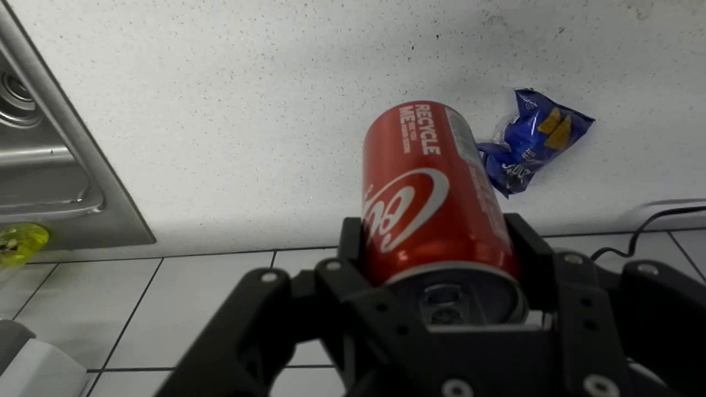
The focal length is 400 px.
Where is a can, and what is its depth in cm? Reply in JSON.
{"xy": [439, 254], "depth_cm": 11.7}
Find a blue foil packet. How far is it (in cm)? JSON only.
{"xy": [550, 125], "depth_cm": 42.2}
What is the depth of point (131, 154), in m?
0.566
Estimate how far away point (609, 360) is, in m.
0.075
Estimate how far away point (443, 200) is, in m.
0.131
